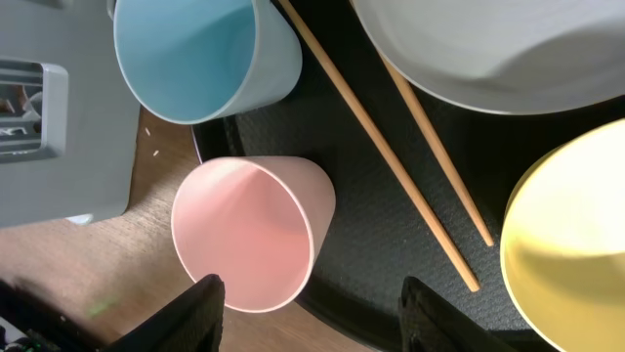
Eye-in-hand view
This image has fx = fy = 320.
[request] Is the thin wooden chopstick at x=317, y=50 to the right of the blue cup at x=209, y=52 or to the left of it, in the image?
A. right
B. left
[reply] A
[request] Quick question: up or down in the image to get the gripper away from the thin wooden chopstick at x=317, y=50?
A. up
B. down
[reply] B
[request] would the gripper's fingertips end up beyond the blue cup at x=209, y=52 after going 300 mm forward?
A. No
B. Yes
[reply] B
